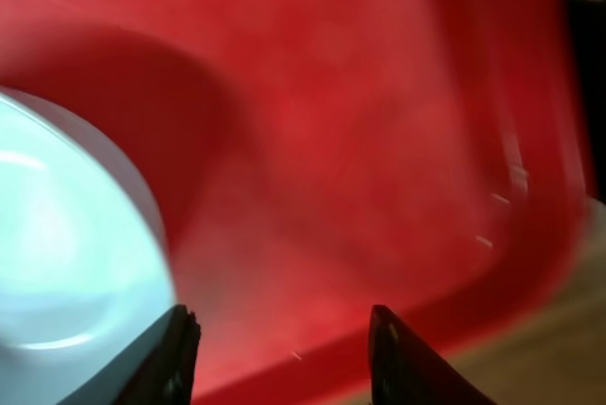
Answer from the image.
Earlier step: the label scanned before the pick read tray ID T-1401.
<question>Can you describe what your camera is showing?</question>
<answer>I see a blurry close-up of a red tray with a pale blue, round dish at the left, two dark gripper fingertips at the bottom, and a brownish surface at the lower right.</answer>
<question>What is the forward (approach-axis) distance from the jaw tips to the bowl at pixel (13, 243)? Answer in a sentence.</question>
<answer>The forward distance from the fingertips along the approach axis to the bowl at pixel (13, 243) is 0.04 meters.</answer>
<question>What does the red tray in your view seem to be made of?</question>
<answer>It looks like it is made of smooth, shiny plastic.</answer>
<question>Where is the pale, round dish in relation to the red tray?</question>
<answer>In the red tray</answer>
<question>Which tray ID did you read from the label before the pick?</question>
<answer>The tray ID was T-1401.</answer>
